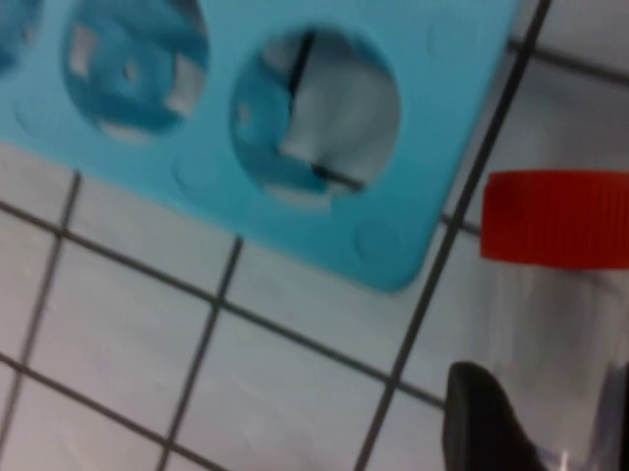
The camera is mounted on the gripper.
Query: What's the camera's distance to the point at <306, 379>?
Result: about 167 millimeters
Query: Find the distance between the point at <374, 346> and the camera.
Result: about 165 millimeters
Query: What depth does the camera see the point at <198, 292> at?
Result: about 174 millimeters
Query: Does the gap between the lens and the point at <352, 176> exceed 100 millimeters?
Result: yes
Query: Please determine how far apart the point at <291, 394> and the point at <352, 176> are.
Result: about 64 millimeters
Query: what depth is the point at <394, 426> at
Result: about 164 millimeters
